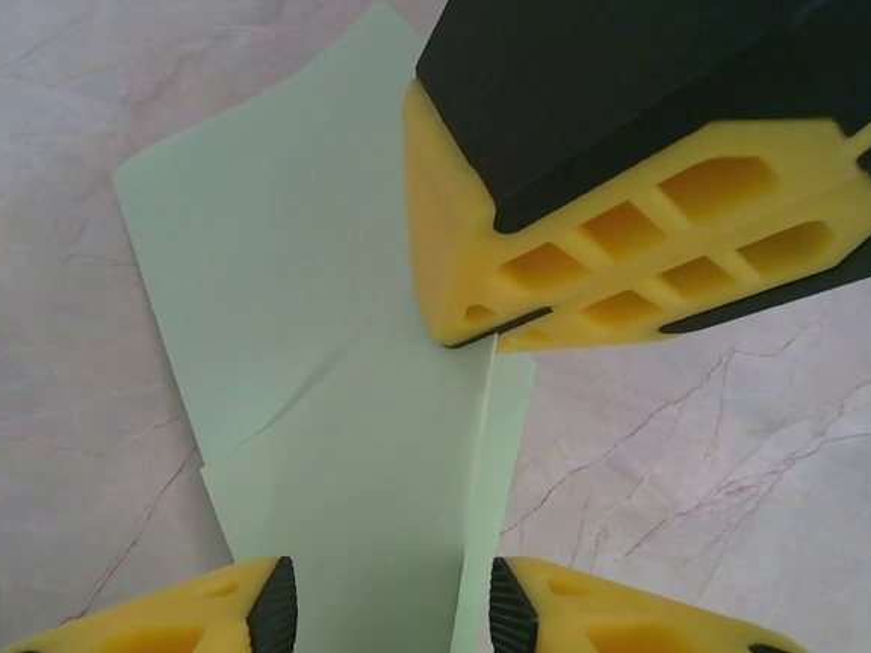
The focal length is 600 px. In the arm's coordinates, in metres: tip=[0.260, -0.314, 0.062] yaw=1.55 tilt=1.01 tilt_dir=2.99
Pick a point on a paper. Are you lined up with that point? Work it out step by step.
Paper: pixel (300, 354)
Where the gripper would land if lowered straight down: (352, 624)
Gap right in the image ~ -0.016 m
Gap up in the image ~ 0.066 m
Image right, in the arm's axes = (cos(yaw), sin(yaw)) = (cos(1.55), sin(1.55)) = (0.021, 1.000)
Image up, in the arm's axes = (-sin(yaw), cos(yaw)) = (-1.000, 0.021)
Move = gap right * image right + gap up * image up = -0.016 * (0.021, 1.000) + 0.066 * (-1.000, 0.021) = (-0.066, -0.015) m
New position = tip + move = (0.260, -0.314) + (-0.066, -0.015) = (0.194, -0.329) m
Length of the move = sqrt((-0.066)**2 + (-0.015)**2) = 0.068 m
Lined up (within 0.02 m)? 0.068 >= 0.02, so no
